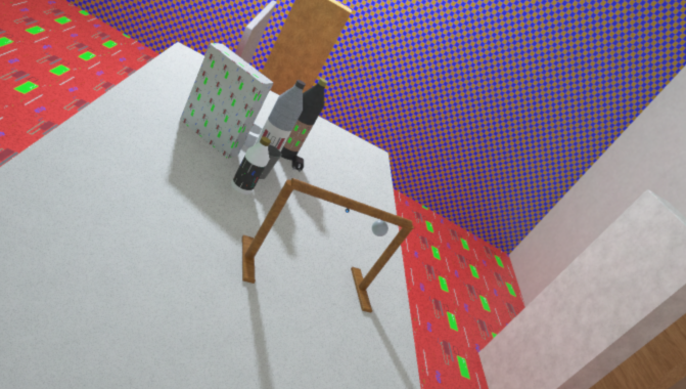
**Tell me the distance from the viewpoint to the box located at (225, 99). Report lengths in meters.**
Estimated at 1.47 m.

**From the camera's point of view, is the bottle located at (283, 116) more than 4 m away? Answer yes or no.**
No.

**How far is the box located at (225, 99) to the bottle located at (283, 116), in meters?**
Best guess: 0.19 m.

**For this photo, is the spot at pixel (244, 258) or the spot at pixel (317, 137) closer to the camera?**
The spot at pixel (244, 258), I think.

